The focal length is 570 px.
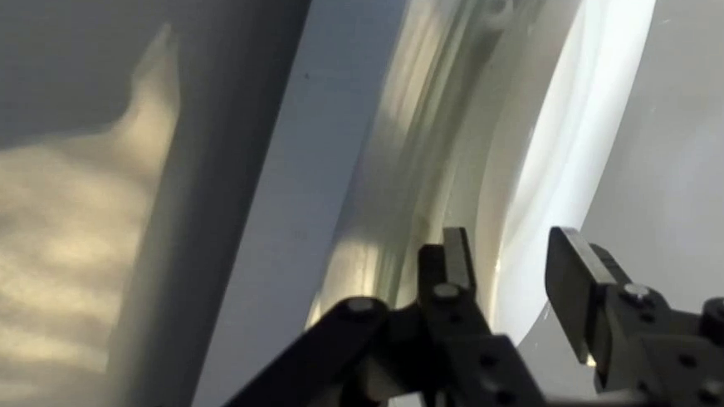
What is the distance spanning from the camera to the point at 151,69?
0.421ft

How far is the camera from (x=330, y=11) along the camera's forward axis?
0.462 feet

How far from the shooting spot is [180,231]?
152mm

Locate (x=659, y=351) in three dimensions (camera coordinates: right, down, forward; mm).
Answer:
(51, 25, 94)

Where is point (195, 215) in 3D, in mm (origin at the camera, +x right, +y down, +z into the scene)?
(-44, 3, 155)

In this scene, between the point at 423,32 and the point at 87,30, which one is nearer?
the point at 87,30

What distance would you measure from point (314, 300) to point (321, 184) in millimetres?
28

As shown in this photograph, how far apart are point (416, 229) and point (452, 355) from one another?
7.0 centimetres

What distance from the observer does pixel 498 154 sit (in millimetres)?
170

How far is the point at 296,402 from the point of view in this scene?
0.094m

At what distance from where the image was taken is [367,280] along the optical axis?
6.01 inches

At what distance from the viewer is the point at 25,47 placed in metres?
0.105

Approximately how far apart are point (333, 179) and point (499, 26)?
7.2 centimetres

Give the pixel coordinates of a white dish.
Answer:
[594,79]

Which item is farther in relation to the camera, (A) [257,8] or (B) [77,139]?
(A) [257,8]

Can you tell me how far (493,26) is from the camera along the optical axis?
0.535 feet

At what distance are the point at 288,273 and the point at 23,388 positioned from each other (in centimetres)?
6.1

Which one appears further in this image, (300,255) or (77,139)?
(300,255)
